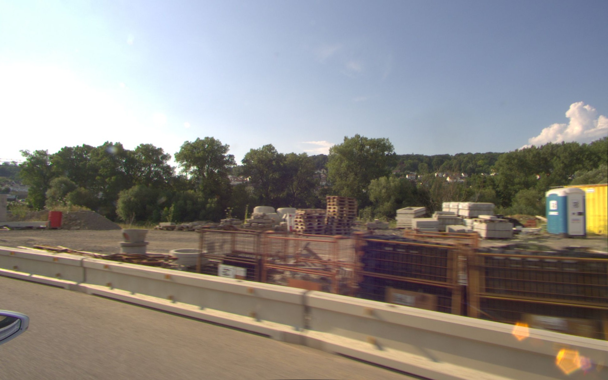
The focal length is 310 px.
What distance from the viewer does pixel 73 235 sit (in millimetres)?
13338

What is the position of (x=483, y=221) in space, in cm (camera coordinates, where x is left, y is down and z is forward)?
(-822, 112, 1430)

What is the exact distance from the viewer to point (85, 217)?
1926cm

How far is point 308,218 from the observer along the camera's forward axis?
14.7 meters

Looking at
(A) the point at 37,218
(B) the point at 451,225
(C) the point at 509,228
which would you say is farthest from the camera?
(A) the point at 37,218

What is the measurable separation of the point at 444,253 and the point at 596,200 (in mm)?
12162

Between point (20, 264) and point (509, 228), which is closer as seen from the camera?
point (20, 264)

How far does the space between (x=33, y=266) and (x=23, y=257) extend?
0.93ft

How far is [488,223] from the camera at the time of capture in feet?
46.2

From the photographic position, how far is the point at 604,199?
1561cm

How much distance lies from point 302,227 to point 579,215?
1297 cm

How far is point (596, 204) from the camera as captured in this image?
1597cm

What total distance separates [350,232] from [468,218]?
6.25 m

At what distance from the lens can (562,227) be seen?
14.6 meters

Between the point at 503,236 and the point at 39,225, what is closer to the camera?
the point at 503,236

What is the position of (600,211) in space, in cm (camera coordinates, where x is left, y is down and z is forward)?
(-1500, 76, 1575)

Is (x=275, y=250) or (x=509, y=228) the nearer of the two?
(x=275, y=250)

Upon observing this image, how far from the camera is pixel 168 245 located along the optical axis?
10.6 m

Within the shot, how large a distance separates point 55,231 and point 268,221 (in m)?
10.4

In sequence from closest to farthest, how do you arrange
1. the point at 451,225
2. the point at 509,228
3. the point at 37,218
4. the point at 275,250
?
the point at 275,250 → the point at 509,228 → the point at 451,225 → the point at 37,218

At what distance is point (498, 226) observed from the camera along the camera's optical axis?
46.0 feet

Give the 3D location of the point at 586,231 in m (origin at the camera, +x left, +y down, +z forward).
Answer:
(-13.12, 1.62, 14.47)

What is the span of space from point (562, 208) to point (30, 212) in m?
31.0
